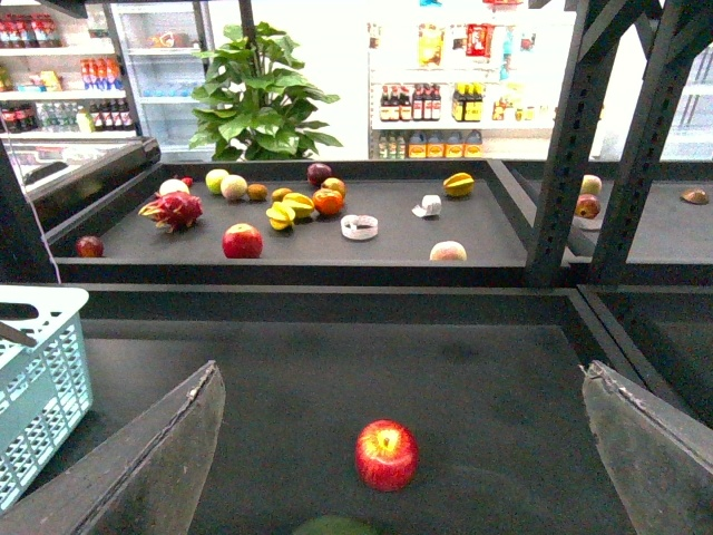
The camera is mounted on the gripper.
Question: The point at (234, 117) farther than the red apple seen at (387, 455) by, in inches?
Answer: 64.6 in

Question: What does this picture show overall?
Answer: It shows a shop with dark display trays holding scattered fruit, a basket at the left, a leafy plant, and shelves of bottles and other goods behind.

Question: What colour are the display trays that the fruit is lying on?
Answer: The display trays are black.

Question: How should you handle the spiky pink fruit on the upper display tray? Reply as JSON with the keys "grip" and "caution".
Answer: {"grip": "close gently around the body of the fruit", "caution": "avoid squeezing hard or bending the leafy scales, as the skin can bruise"}

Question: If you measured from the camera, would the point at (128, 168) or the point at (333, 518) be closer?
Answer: the point at (333, 518)

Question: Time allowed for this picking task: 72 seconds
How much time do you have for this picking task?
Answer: I have 72 seconds for this picking task.

